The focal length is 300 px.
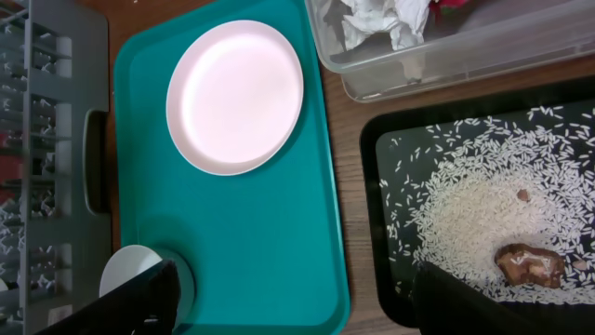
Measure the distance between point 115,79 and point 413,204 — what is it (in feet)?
1.42

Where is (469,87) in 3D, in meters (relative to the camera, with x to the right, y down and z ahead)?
(0.165, -0.075, 0.284)

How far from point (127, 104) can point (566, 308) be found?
21.51 inches

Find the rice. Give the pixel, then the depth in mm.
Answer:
(466, 214), 276 mm

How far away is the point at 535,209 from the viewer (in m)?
0.26

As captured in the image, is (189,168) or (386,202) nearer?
(386,202)

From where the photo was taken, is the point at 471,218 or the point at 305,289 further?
the point at 305,289

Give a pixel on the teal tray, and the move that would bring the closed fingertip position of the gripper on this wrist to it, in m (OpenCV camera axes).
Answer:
(278, 232), offset (-0.018, 0.040, 0.247)

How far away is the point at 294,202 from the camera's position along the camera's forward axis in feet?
1.11

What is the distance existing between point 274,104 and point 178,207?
0.607 ft

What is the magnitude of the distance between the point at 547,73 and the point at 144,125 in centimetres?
46.6

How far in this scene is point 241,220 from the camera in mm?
360

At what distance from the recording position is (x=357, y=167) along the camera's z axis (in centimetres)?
31.7

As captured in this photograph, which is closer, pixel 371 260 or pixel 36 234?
pixel 371 260

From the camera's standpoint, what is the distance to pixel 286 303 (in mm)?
331

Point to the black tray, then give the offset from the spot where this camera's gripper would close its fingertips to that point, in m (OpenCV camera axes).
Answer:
(370,232), offset (0.076, 0.031, 0.207)

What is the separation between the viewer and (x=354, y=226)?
312mm

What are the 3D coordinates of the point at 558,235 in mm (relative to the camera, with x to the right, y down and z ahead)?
(221, 58, 250)

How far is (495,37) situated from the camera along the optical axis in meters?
0.21

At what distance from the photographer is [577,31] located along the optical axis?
8.89 inches
